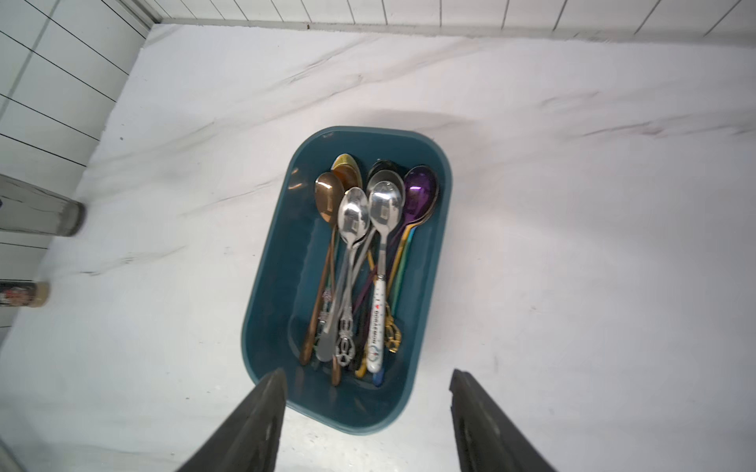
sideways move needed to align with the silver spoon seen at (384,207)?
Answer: 0.016 m right.
